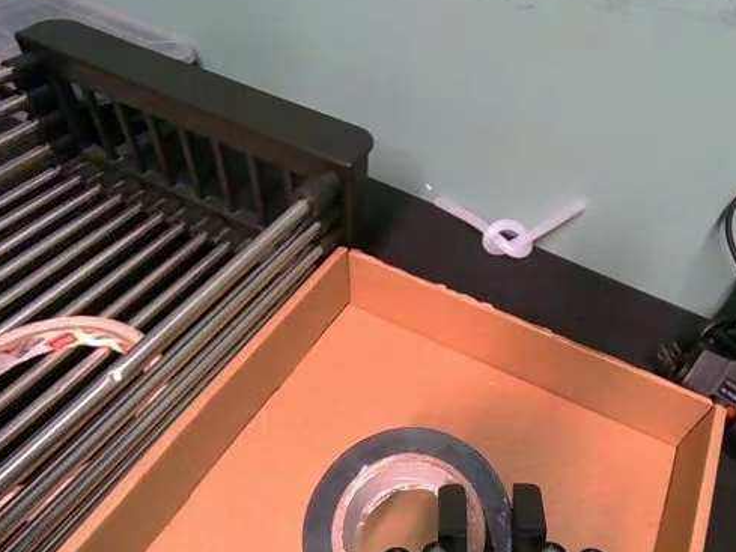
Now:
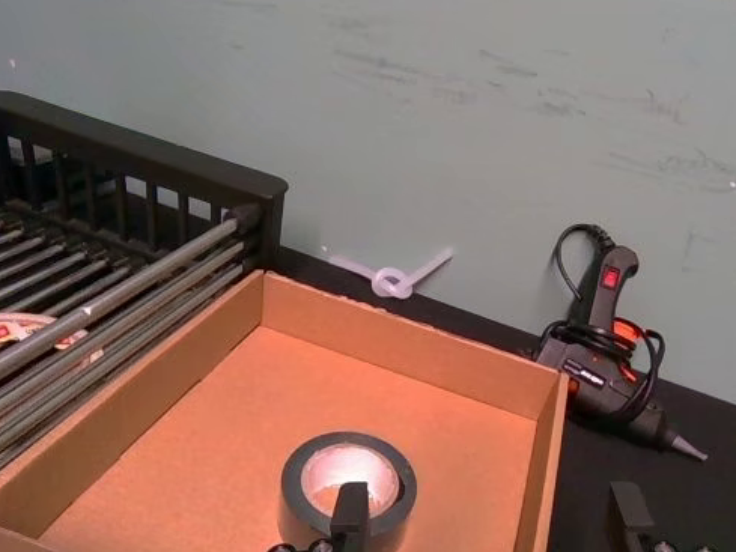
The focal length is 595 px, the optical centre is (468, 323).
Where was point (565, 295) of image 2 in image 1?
[729, 269]
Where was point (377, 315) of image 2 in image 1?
[482, 311]
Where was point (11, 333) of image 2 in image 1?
[78, 339]
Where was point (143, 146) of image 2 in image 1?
[204, 91]
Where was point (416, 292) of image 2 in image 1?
[537, 248]
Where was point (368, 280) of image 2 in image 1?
[478, 233]
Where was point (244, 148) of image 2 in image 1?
[331, 66]
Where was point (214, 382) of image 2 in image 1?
[294, 390]
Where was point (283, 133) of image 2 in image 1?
[374, 48]
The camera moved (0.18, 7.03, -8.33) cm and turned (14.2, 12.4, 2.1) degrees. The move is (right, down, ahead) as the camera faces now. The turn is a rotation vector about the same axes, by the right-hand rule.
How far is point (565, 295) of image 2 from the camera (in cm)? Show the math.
Same point in image 1: (729, 269)
Lens distortion: small
With the camera's turn undone = (729, 269) rotated by (-14.2, -12.4, -2.1) degrees = (588, 410)
Parallax in y = 410 - 295 = 115 px
Pixels from centre = 410 - 323 = 87 px
Depth = (focal length × move down - pixels from centre × move ahead) / parallax = (595 × 7.03 - 87 × (-8.33)) / 115 = (4182.85 - (-724.71)) / 115 = 4907.56 / 115 = 42.7 cm
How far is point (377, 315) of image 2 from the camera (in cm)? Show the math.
Same point in image 1: (482, 311)
Lens distortion: small
With the camera's turn undone = (482, 311) rotated by (-14.2, -12.4, -2.1) degrees = (352, 465)
Parallax in y = 465 - 315 = 150 px
Pixels from centre = 465 - 323 = 142 px
Depth = (focal length × move down - pixels from centre × move ahead) / parallax = (595 × 7.03 - 142 × (-8.33)) / 150 = (4182.85 - (-1182.86)) / 150 = 5365.71 / 150 = 35.8 cm
